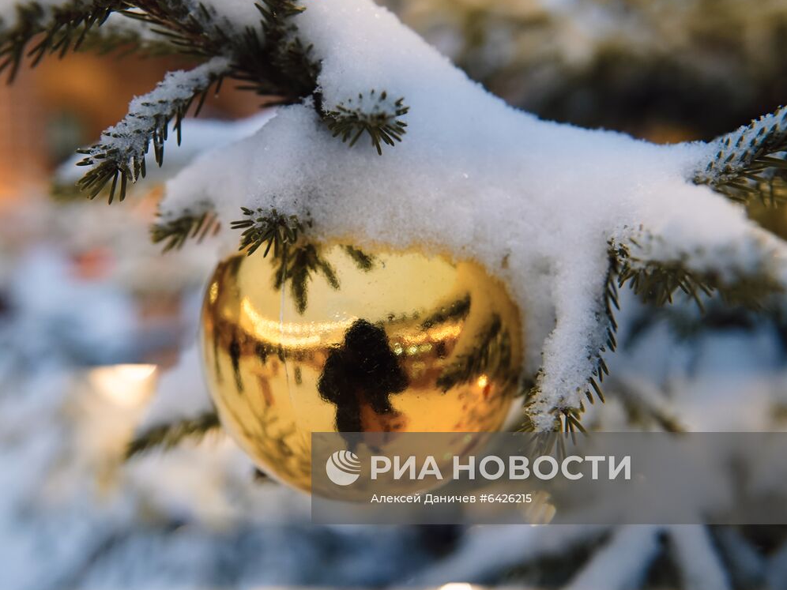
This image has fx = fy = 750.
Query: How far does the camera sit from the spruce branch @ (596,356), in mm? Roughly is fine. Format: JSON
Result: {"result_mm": 176}
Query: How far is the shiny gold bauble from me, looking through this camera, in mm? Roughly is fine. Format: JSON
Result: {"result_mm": 200}
